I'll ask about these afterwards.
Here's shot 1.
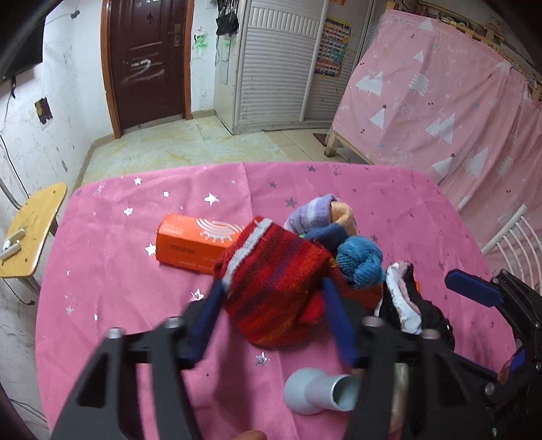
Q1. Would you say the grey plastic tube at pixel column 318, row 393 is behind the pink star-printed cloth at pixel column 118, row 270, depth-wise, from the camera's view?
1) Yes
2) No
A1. 2

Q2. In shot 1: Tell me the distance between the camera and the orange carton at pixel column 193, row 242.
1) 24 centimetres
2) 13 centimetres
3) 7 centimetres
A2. 2

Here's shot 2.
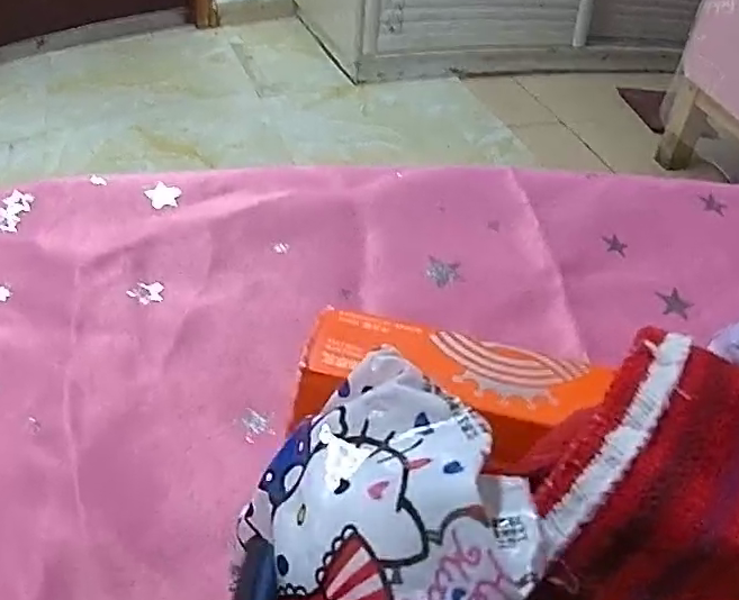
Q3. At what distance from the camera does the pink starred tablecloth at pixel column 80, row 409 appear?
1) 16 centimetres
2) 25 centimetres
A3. 1

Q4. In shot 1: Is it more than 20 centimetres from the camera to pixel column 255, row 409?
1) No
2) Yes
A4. 1

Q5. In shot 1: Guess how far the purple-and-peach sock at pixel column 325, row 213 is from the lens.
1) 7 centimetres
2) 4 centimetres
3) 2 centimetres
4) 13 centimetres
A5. 4

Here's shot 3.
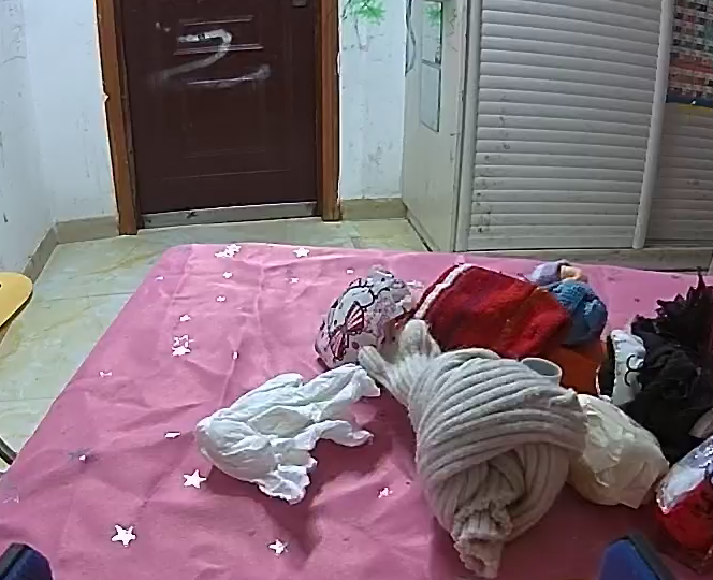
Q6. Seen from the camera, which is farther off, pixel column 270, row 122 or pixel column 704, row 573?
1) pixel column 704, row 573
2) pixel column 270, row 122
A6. 2

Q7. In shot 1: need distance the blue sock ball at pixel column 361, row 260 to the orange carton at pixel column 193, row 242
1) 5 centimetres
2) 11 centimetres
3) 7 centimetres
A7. 2

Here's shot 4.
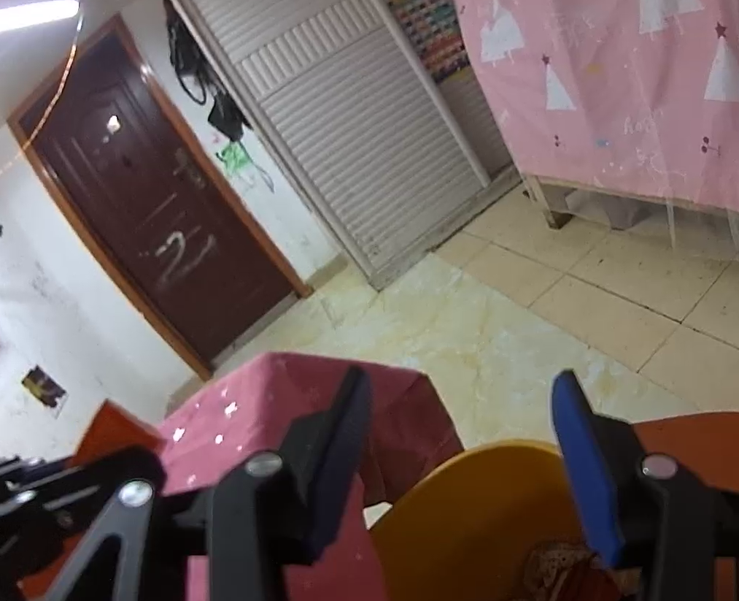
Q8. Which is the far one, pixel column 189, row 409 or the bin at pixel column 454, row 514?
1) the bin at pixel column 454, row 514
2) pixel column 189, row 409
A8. 2

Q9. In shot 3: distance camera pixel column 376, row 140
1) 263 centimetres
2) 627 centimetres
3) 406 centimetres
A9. 1

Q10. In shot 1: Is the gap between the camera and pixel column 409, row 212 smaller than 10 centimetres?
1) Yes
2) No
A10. 2

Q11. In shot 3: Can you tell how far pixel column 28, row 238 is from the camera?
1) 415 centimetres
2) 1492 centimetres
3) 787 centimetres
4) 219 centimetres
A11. 4

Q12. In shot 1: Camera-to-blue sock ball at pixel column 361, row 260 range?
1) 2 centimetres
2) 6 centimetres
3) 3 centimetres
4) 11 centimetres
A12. 4

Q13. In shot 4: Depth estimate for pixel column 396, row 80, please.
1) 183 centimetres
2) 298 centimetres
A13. 1

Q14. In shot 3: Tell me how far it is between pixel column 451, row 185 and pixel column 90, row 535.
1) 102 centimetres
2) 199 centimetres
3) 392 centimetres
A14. 2

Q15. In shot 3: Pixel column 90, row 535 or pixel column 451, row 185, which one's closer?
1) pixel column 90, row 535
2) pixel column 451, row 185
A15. 1

